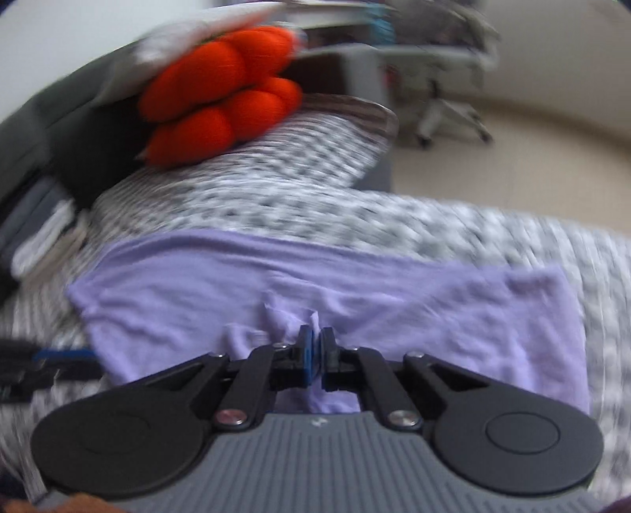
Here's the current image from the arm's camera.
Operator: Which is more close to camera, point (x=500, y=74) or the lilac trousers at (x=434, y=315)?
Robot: lilac trousers at (x=434, y=315)
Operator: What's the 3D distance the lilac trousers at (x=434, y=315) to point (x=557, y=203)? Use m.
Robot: 1.420
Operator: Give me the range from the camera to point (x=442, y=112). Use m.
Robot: 1.548
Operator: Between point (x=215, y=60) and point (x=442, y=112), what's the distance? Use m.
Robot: 1.614
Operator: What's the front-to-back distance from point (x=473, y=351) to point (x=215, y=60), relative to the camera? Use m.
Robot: 0.255
